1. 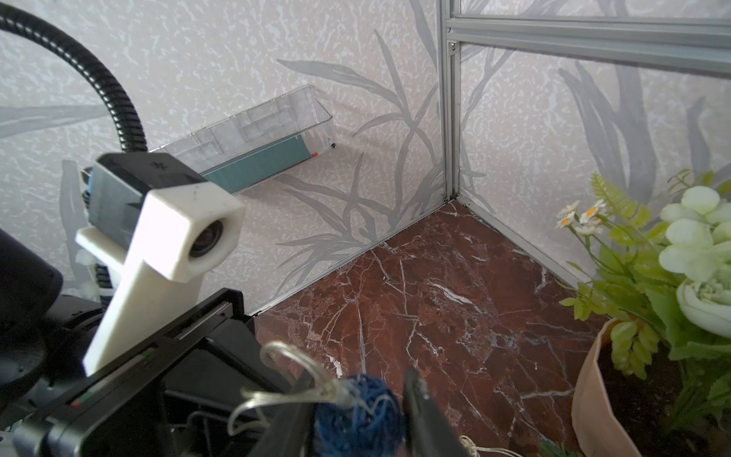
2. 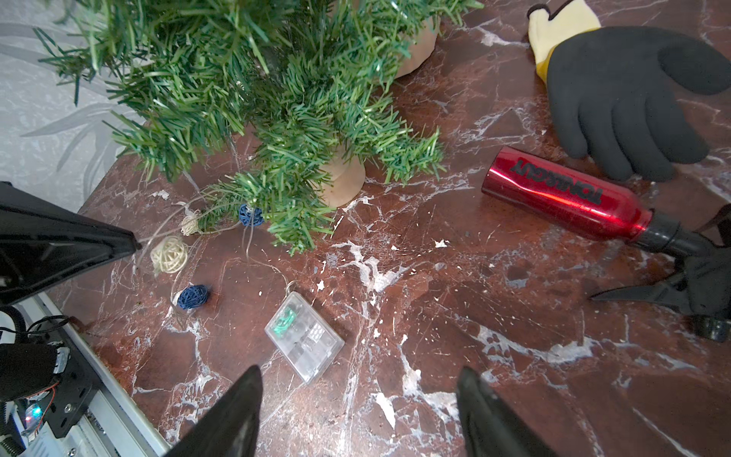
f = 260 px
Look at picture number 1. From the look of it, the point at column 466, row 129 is 0.621m from the camera.
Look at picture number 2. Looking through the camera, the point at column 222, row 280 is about 0.351m away.
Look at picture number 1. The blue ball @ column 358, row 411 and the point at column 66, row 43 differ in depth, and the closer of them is the blue ball @ column 358, row 411.
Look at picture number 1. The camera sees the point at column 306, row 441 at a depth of 0.076m.
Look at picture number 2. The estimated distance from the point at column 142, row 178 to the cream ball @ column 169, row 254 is 0.211m.
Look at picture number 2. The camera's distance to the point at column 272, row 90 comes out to 0.207m.
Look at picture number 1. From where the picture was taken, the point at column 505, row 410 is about 0.408m away.
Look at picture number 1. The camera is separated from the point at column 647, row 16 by 0.284m.
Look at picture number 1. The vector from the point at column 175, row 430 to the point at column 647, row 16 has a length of 0.531m.
